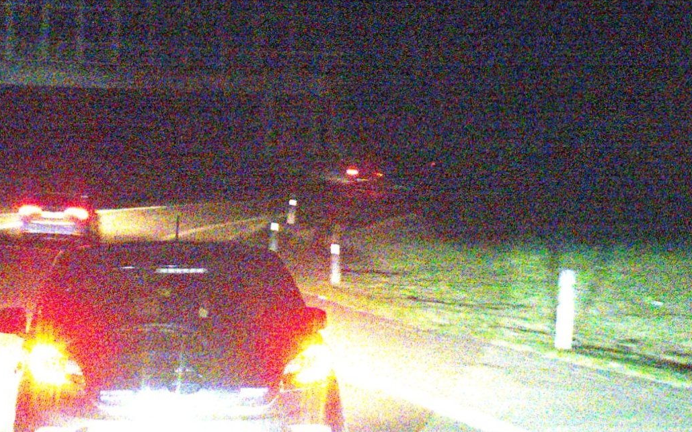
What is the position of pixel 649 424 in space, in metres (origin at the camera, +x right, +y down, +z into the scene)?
(2.39, 1.63, 18.10)

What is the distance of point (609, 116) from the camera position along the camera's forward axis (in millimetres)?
49307

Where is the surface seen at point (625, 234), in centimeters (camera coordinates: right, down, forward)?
(623, 42, 5150)

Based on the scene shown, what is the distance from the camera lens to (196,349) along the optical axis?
33.4 feet

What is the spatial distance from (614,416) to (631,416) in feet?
0.58

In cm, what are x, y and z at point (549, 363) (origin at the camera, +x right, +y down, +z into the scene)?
(232, 168, 2624)

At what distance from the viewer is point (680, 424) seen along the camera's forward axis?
18.1 meters

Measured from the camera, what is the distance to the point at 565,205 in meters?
51.6

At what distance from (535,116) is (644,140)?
2.50 m

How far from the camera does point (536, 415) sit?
62.1 feet

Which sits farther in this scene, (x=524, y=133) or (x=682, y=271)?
(x=524, y=133)

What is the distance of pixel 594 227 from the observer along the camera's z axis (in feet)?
168

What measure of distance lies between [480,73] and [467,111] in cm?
96

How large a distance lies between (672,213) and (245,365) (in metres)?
40.2

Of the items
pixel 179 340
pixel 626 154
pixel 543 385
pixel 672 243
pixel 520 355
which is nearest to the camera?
pixel 179 340

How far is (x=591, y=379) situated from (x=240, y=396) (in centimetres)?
1363

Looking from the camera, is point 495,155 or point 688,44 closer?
point 495,155

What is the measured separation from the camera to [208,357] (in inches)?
396

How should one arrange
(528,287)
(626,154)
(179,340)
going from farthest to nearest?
(626,154) → (528,287) → (179,340)

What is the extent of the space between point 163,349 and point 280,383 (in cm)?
54

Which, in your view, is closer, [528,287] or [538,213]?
[528,287]

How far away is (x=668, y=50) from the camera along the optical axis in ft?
163

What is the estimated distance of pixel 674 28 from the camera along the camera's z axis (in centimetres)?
4872
